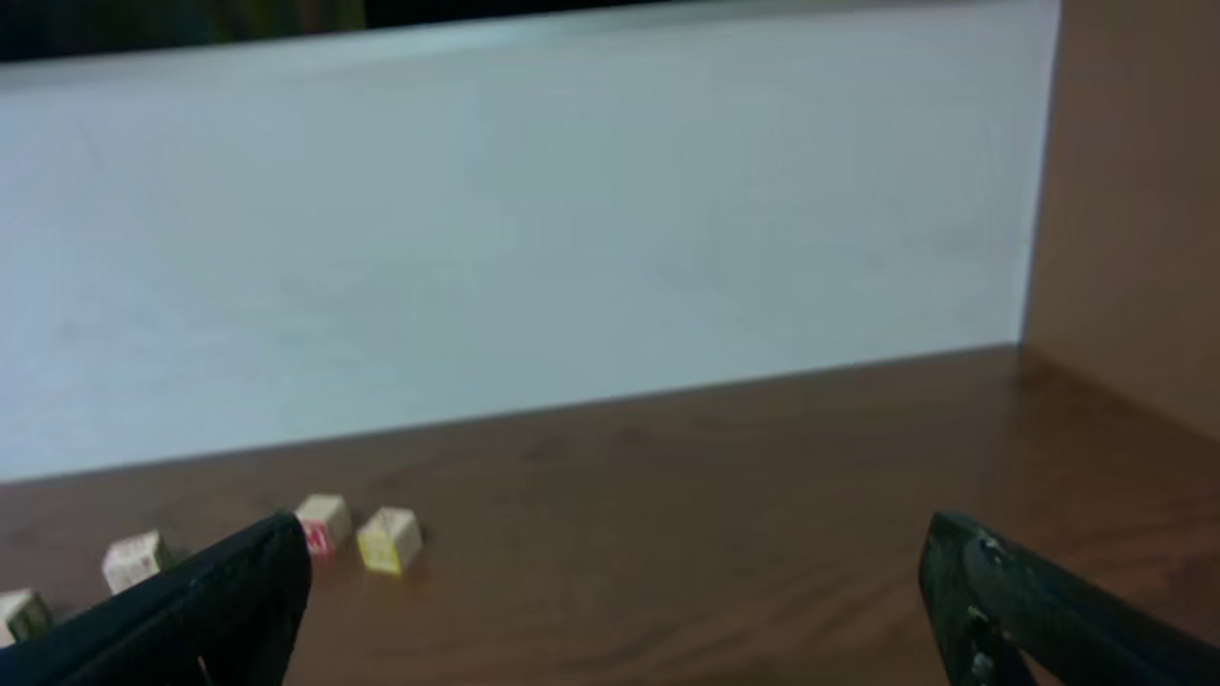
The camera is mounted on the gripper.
width across the yellow cube at pixel (389,540) ... 0.044 m.
the yellow cube at pixel (389,540) distance from lens ... 0.426 m.
